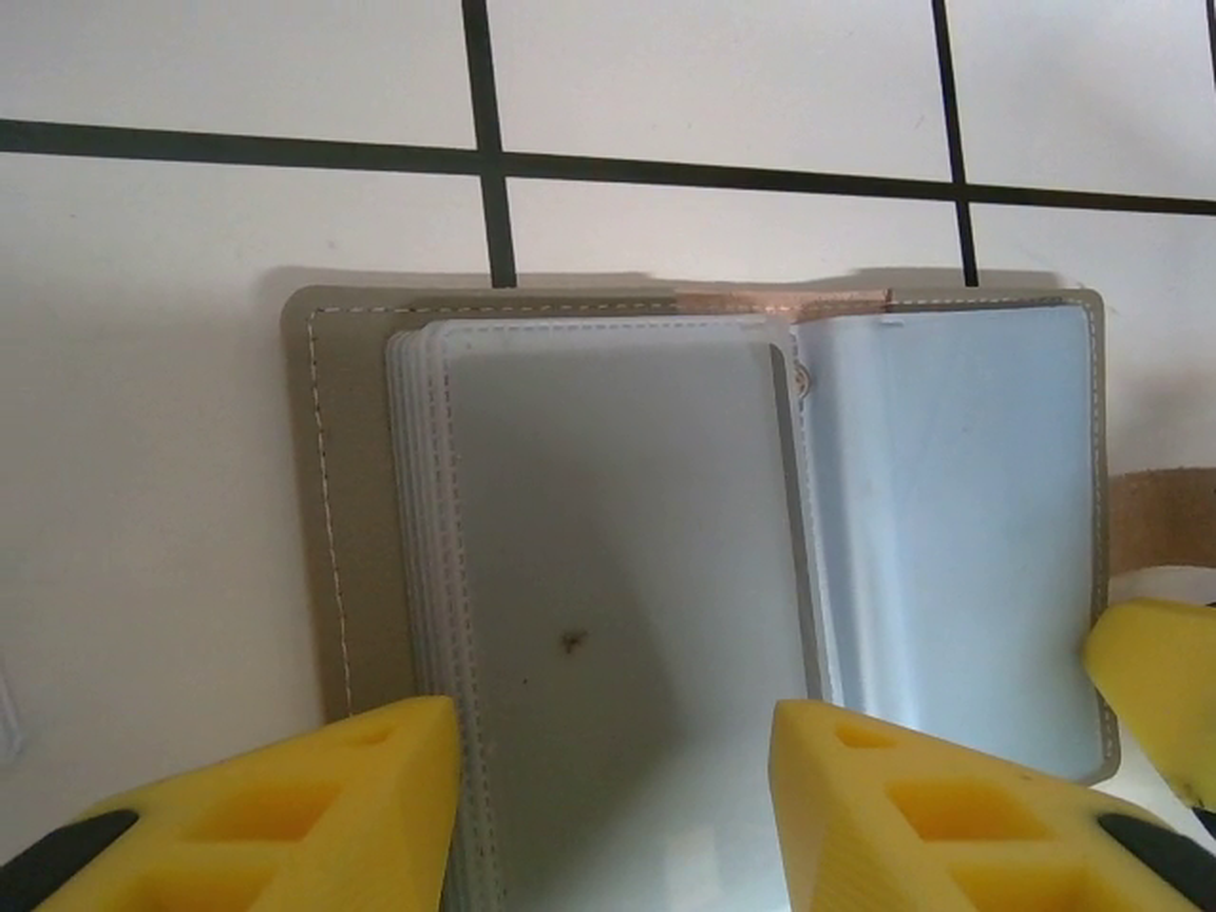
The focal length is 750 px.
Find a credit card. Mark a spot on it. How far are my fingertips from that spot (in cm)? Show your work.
Where the fingertips would meet: at (615, 734), depth ≈ 9.4 cm
Credit card: at (608, 551), depth ≈ 10.4 cm
Ahead = object depth - fingertip depth = 10.4 - 9.4 = 1.0 cm
Right of the fingertips ≈ -0.1 cm
Down from the fingertips ≈ -2.2 cm
Total distance = √(ahead² + right² + down²) = √(1.0² + (-0.1)² + (-2.2)²) = 2.4 cm
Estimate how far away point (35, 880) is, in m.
0.056
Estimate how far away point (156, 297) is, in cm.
9.4
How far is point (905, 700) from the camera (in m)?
0.128
